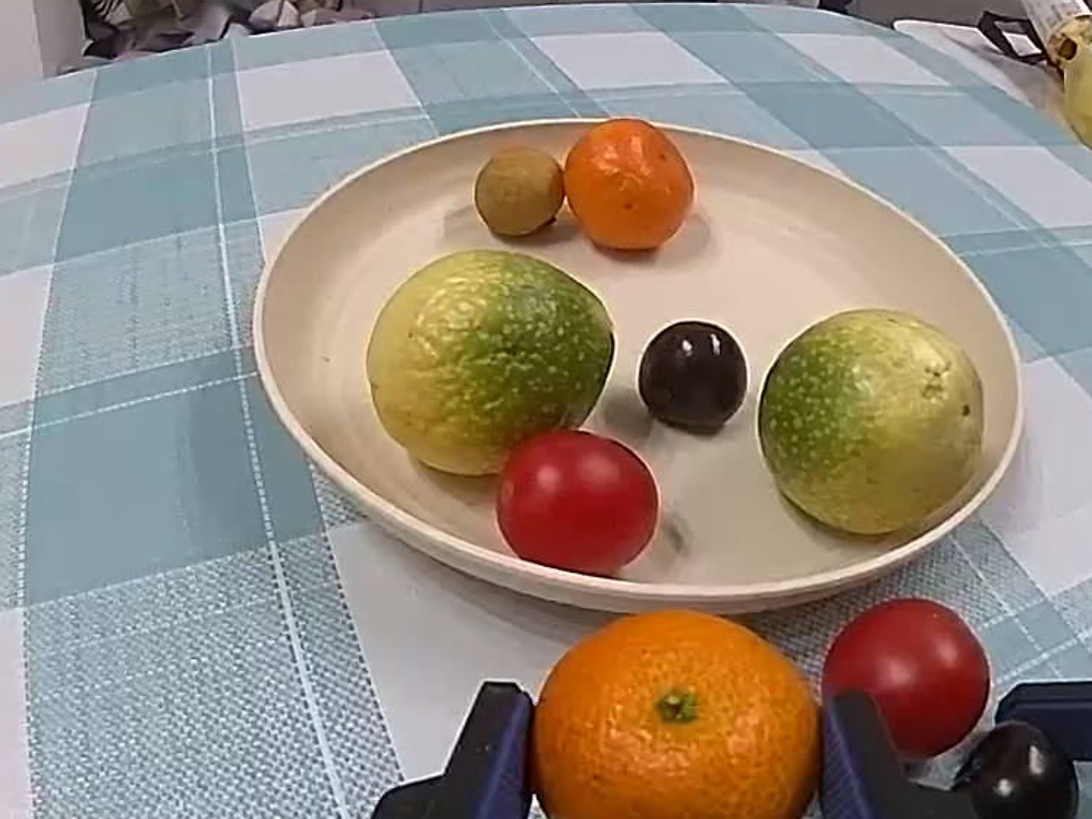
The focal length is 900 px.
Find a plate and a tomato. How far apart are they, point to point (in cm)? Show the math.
Plate: at (776, 248), depth ~ 28.9 cm
Tomato: at (572, 493), depth ~ 16.9 cm
Difference in the image plane ~ 9.4 cm
Depth difference = 28.9 - 16.9 = 12.0 cm
Distance = sqrt(difference in the image plane**2 + depth difference**2) = sqrt(9.4**2 + 12.0**2) = 15.2 cm
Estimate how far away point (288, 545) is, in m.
0.18
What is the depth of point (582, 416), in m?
0.19
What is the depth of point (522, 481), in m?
0.17
